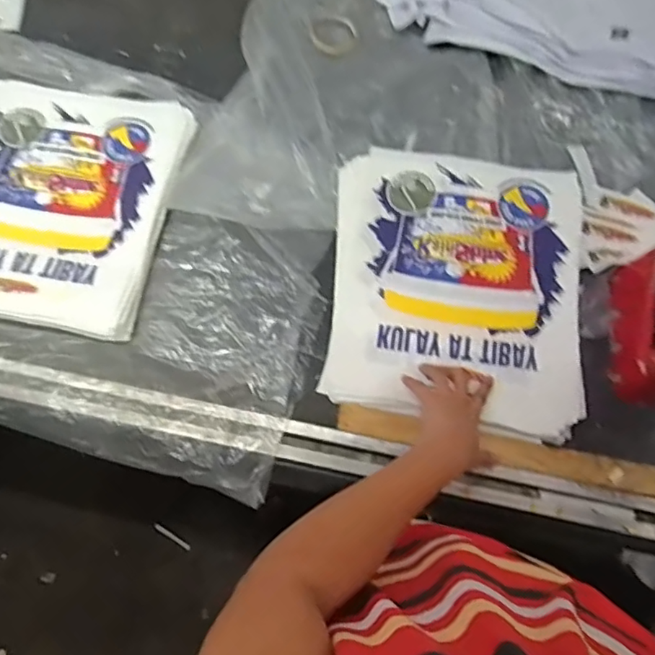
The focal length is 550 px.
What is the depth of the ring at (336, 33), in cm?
95.7
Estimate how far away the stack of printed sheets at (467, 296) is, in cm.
79.8
